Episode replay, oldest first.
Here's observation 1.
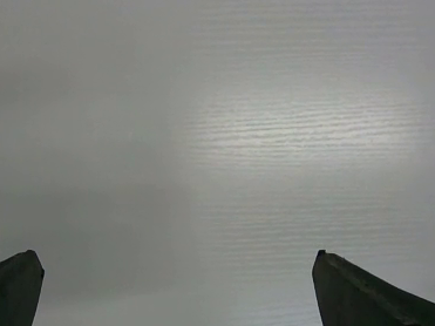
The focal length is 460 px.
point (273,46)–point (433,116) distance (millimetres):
120
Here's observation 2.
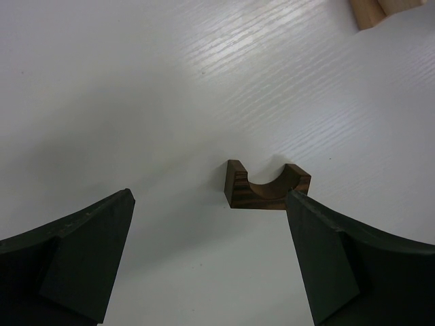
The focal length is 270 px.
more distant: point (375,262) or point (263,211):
point (263,211)
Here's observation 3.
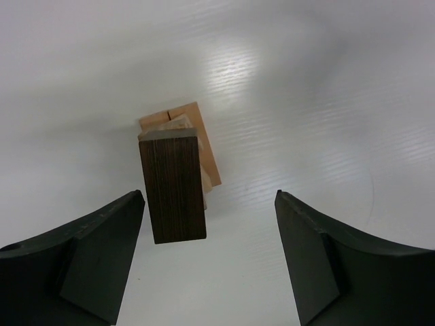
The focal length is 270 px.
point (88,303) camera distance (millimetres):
87
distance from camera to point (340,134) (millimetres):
249
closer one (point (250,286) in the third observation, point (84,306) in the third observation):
point (84,306) in the third observation
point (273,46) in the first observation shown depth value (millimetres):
297
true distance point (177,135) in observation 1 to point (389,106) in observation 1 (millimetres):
142
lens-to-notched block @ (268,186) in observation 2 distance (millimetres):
222
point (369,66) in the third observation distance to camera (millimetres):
233
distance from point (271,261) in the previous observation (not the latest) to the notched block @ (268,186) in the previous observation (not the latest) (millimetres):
81
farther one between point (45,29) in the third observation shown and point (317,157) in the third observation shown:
point (317,157) in the third observation shown
